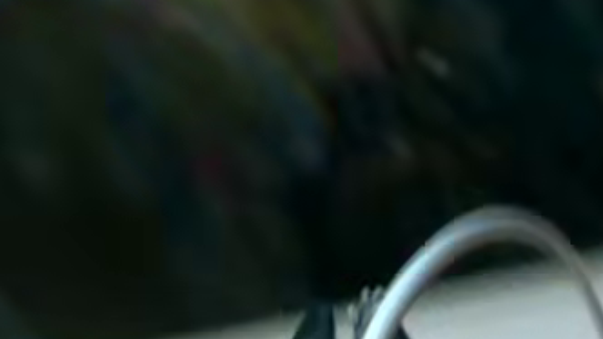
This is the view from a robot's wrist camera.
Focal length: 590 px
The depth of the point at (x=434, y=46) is fifty-eight centimetres.
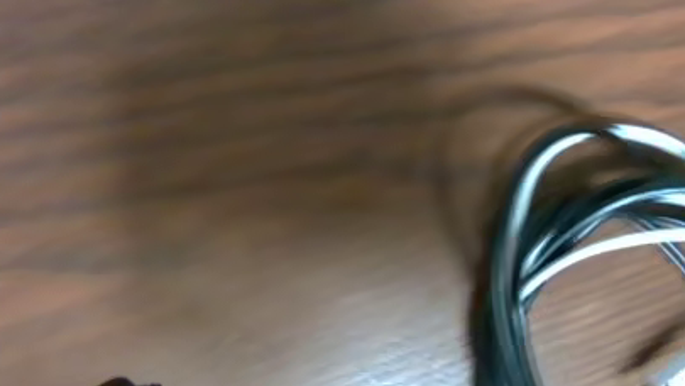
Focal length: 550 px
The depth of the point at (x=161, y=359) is seventeen centimetres.
